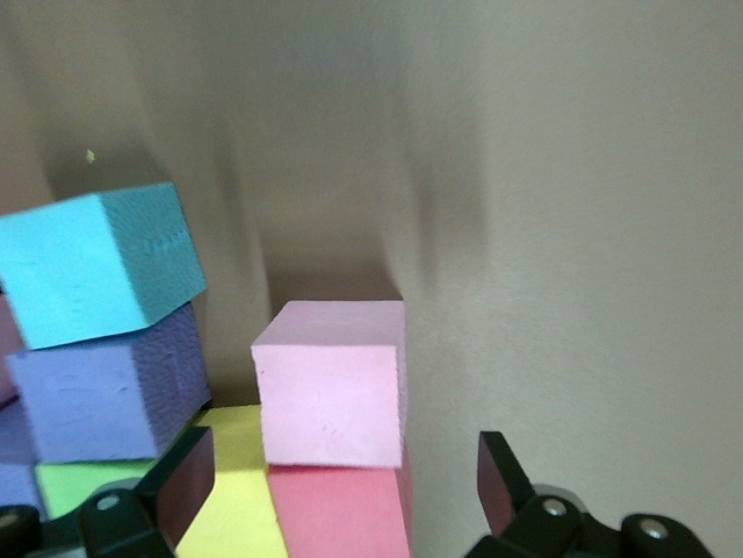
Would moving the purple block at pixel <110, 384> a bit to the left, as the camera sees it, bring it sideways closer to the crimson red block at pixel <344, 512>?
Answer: No
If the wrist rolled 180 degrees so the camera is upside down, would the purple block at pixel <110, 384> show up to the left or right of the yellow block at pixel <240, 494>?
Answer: Right
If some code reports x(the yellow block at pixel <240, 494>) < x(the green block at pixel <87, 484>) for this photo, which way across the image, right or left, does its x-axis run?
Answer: Left
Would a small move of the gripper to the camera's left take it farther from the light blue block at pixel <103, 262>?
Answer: No
